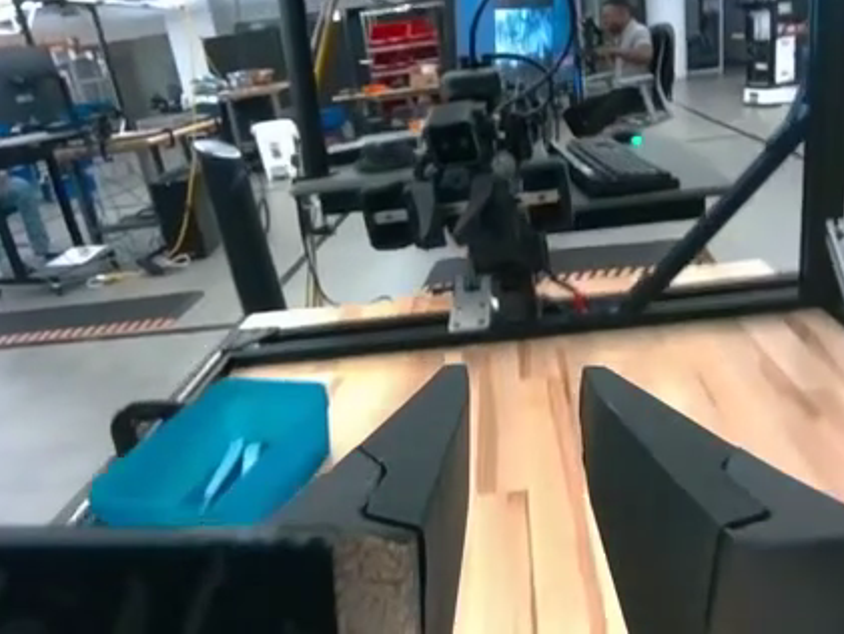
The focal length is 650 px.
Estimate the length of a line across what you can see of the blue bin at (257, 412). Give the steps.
Actual span ≈ 16.7 cm
Edges: (127, 453), (327, 453)
Span in the image = 327 - 127 = 200 px
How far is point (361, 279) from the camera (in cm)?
343.1
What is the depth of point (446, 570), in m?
0.077
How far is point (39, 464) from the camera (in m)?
2.250
